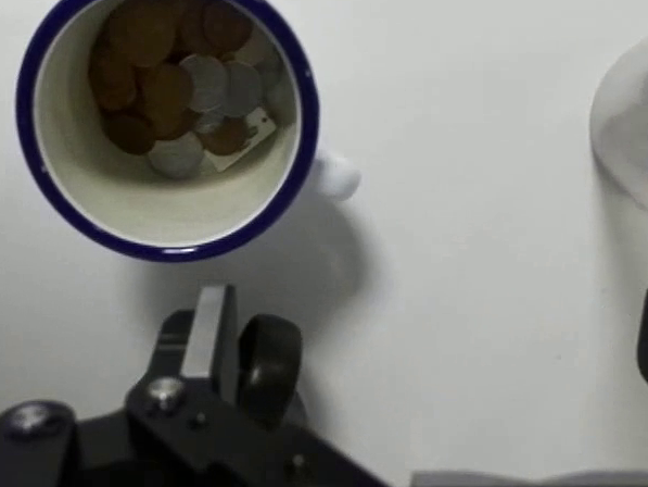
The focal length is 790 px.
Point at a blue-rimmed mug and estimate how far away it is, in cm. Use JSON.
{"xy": [163, 220], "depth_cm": 27.6}
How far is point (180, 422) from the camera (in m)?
0.11
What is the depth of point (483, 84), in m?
0.33
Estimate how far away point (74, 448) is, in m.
0.11
